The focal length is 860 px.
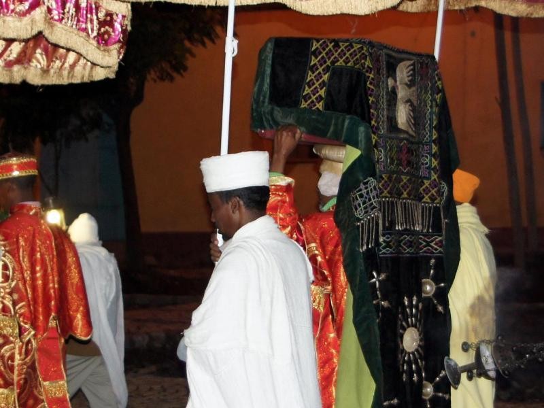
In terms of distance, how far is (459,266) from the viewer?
16.6 ft

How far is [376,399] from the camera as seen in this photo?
4.26m

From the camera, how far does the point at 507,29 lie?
16641 millimetres

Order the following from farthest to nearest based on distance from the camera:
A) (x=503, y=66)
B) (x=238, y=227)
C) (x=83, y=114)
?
(x=83, y=114), (x=503, y=66), (x=238, y=227)

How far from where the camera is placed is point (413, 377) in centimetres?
441

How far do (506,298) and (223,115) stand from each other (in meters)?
12.0

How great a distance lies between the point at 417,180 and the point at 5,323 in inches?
110

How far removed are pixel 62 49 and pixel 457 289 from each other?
8.63ft

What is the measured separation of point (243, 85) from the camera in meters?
18.7

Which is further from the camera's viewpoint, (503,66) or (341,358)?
(503,66)

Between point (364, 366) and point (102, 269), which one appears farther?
point (102, 269)

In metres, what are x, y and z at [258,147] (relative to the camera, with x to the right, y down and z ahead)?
(-0.20, -0.79, 12.09)

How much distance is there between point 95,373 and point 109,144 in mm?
14341

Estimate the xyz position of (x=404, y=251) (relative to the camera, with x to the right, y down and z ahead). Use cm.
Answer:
(67, 24, 437)

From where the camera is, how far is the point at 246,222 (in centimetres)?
359

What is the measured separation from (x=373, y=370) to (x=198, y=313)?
121 centimetres

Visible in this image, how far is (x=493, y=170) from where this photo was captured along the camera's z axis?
17.2 m

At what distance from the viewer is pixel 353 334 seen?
4410 millimetres

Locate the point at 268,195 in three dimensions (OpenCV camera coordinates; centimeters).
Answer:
(-1, -4, 372)

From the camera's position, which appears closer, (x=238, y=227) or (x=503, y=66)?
(x=238, y=227)

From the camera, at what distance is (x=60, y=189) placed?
21578 mm

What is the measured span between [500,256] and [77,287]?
11.9 metres

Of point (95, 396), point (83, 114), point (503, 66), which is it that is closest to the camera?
point (95, 396)
